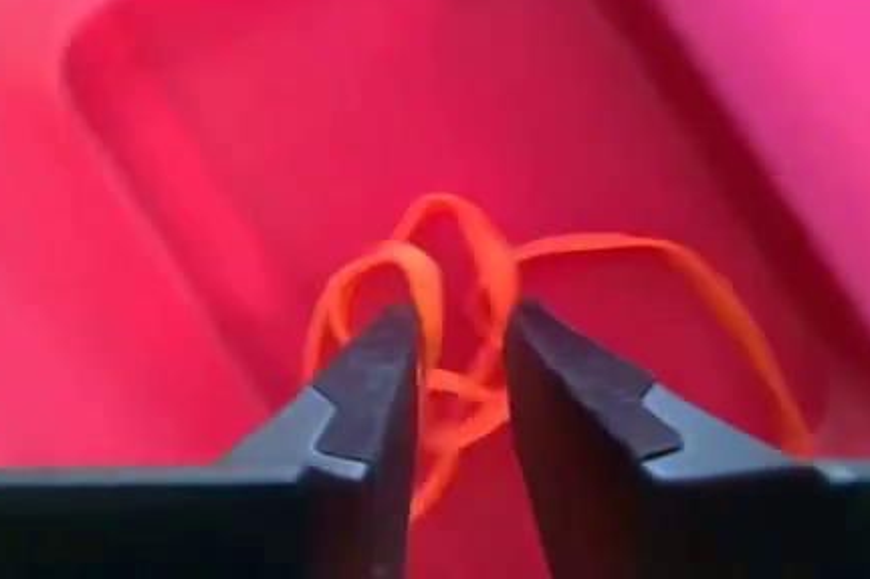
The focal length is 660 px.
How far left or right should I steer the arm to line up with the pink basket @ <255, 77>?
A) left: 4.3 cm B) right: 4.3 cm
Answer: A)
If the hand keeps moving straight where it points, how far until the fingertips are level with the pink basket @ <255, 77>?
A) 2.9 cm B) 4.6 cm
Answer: B)
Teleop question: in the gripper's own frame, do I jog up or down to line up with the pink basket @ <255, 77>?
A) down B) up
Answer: B)
